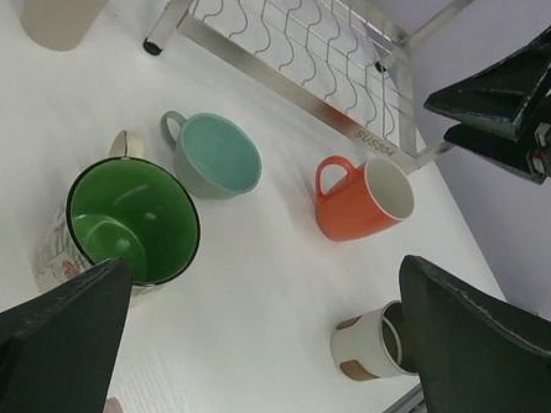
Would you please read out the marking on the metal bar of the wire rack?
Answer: SUS304
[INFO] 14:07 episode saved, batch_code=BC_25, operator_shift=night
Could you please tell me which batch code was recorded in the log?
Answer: BC_25
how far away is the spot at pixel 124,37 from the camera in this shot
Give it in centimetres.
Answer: Around 55.5cm
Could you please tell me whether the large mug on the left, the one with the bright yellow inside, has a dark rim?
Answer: The large mug on the left does have a dark rim, but its inside is green, not yellow.
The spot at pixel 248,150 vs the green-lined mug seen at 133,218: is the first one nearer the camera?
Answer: No
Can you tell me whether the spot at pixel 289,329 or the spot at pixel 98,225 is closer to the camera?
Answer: The spot at pixel 98,225
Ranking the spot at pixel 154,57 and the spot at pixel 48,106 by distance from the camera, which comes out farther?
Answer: The spot at pixel 154,57
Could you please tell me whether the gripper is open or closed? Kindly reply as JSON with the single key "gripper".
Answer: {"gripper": "open"}
